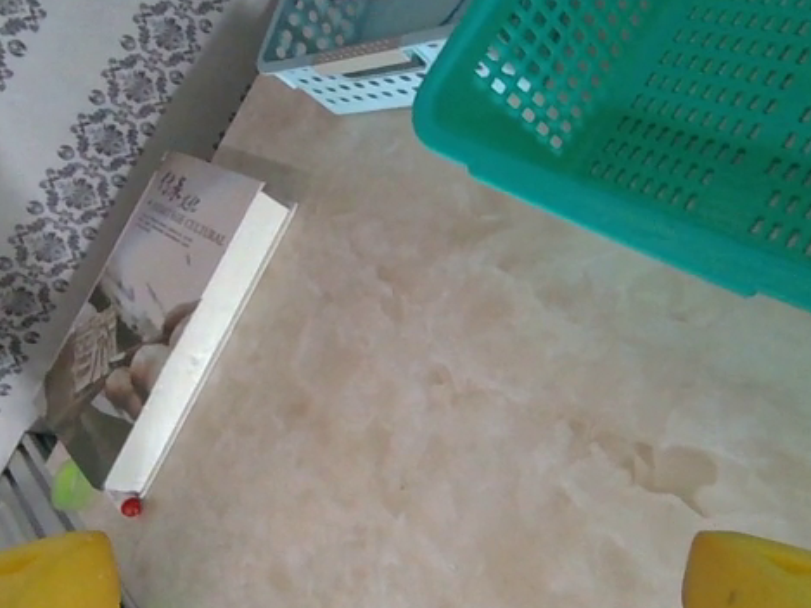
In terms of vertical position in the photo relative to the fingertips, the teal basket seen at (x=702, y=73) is further up.
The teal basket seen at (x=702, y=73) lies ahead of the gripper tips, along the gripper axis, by 32.4 cm.
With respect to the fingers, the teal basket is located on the right.
